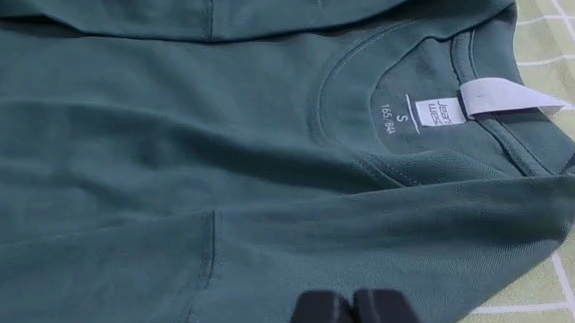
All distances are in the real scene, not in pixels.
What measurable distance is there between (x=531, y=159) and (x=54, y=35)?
0.248 metres

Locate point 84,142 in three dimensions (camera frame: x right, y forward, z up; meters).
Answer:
(-0.088, 0.399, 0.008)

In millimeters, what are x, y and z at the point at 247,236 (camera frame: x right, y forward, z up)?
(-15, 350, -29)

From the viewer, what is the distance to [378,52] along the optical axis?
442mm

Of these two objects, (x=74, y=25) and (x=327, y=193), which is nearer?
(x=327, y=193)

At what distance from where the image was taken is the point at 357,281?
12.96 inches

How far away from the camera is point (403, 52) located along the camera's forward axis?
1.450 feet

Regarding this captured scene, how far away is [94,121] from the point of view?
0.404m

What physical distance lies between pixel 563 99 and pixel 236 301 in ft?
0.589

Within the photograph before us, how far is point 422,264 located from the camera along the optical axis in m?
0.333

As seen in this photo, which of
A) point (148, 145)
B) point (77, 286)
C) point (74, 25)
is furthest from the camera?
point (74, 25)

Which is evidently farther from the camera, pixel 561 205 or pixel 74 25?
pixel 74 25

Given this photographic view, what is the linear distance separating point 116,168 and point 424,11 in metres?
0.183

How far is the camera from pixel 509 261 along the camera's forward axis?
1.082 feet

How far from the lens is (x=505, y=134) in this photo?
1.267 feet

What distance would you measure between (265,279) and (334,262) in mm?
26

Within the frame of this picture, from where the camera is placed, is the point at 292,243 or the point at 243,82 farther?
the point at 243,82

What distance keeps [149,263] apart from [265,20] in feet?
0.563

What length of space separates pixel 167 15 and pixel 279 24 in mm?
60

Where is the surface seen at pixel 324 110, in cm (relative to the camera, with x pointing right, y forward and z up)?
(1.7, 41.0, 2.3)

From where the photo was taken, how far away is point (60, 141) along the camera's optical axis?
0.400 metres

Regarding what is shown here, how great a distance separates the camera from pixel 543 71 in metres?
0.421

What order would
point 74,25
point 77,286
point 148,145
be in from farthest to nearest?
point 74,25
point 148,145
point 77,286
